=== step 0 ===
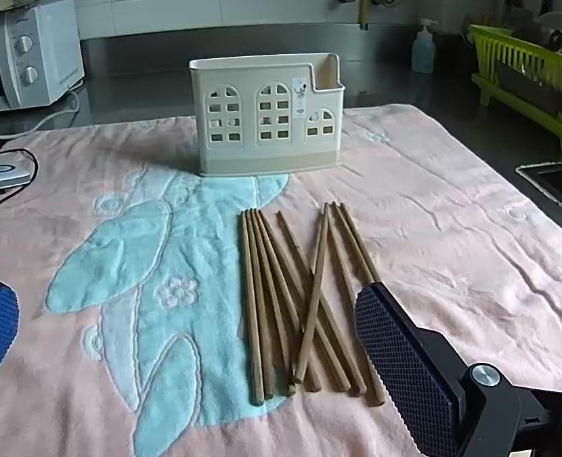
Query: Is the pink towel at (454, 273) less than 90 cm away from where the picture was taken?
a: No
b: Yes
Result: b
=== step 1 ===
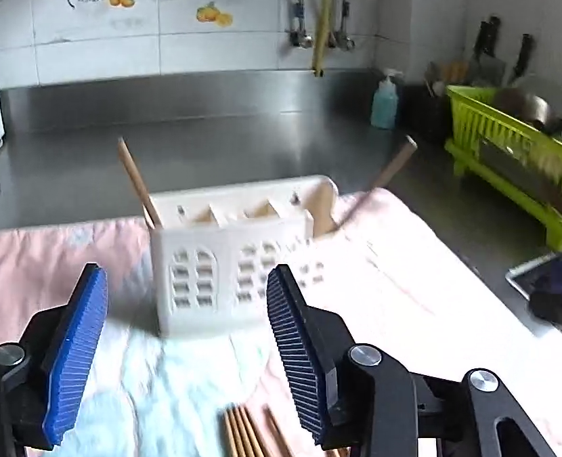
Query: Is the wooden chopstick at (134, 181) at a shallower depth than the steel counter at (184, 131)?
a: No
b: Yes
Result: b
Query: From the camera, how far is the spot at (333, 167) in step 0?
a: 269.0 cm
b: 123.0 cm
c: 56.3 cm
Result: c
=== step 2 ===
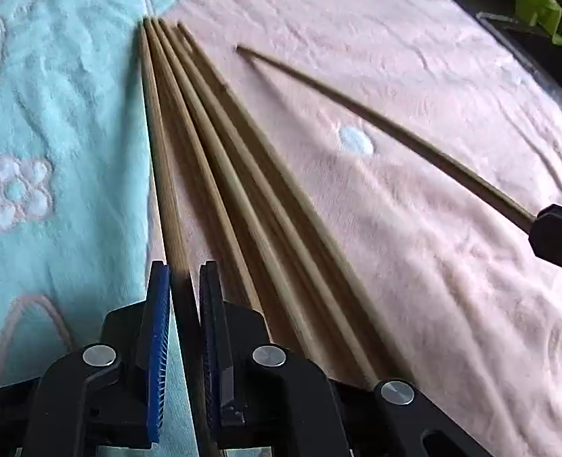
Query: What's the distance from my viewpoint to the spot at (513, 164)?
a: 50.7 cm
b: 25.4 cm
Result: b
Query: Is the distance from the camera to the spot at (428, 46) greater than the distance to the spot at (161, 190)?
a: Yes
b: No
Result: a
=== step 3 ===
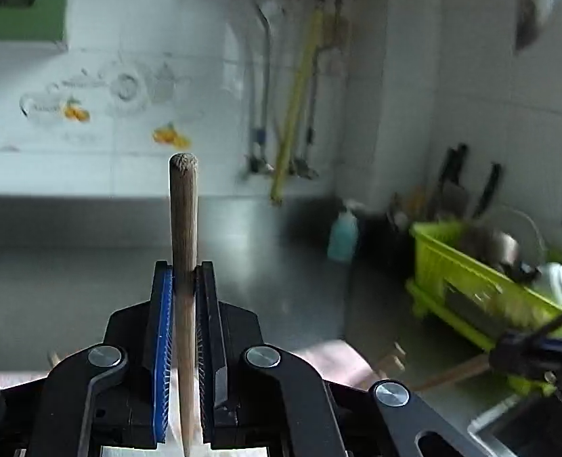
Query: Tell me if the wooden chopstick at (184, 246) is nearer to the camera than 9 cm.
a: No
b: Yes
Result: a
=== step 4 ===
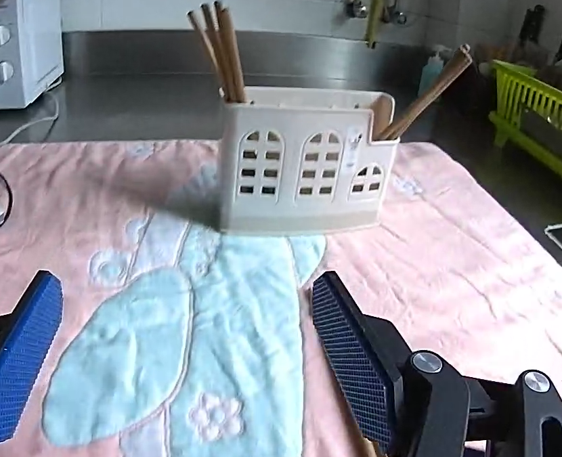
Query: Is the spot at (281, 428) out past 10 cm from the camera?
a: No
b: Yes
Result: b
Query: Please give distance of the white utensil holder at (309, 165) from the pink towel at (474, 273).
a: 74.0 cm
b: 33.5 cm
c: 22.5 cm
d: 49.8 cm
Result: c
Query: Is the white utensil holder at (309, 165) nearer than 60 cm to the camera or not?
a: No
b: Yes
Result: b
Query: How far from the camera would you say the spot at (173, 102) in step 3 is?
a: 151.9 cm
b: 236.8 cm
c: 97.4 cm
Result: c
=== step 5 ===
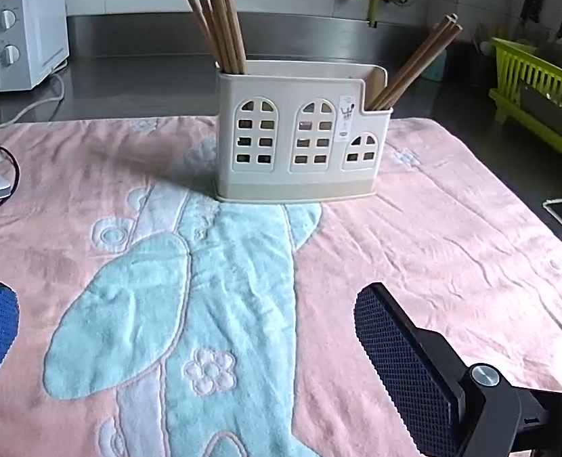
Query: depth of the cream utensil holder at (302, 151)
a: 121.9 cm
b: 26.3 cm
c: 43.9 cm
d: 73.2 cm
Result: c
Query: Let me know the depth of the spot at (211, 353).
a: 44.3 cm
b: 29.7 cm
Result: b
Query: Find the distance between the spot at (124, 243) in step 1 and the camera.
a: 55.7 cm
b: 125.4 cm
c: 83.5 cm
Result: a
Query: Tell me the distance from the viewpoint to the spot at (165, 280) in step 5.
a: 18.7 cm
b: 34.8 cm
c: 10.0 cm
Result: b
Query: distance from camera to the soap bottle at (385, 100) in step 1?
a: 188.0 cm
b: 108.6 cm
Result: b
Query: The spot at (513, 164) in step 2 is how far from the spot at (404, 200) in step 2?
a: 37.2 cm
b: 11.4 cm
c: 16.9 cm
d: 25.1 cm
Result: b
